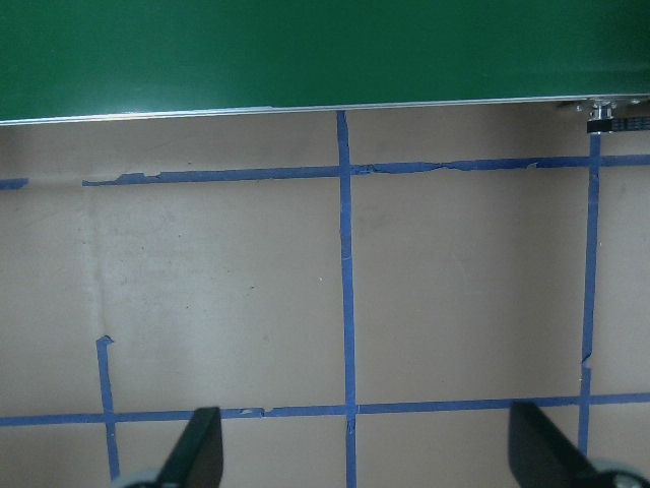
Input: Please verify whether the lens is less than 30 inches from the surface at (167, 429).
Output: Yes
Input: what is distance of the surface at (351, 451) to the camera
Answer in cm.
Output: 48.7 centimetres
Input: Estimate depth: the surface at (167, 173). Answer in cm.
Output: 44.9 centimetres
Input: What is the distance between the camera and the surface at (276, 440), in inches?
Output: 19.1 inches
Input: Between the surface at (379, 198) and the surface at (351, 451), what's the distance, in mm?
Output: 262 millimetres
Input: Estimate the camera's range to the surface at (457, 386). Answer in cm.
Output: 47.8 centimetres
